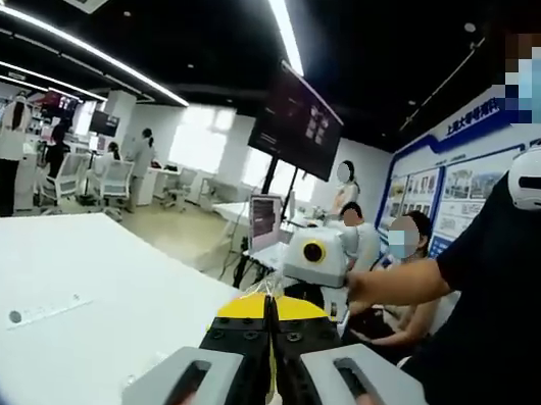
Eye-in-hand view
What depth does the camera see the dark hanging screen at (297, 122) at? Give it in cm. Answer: 81.0
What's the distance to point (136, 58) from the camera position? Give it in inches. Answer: 117.2
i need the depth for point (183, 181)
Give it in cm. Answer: 452.6
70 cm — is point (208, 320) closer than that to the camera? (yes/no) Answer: Yes.
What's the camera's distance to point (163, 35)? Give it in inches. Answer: 89.4
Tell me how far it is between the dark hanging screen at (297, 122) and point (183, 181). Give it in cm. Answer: 424.3
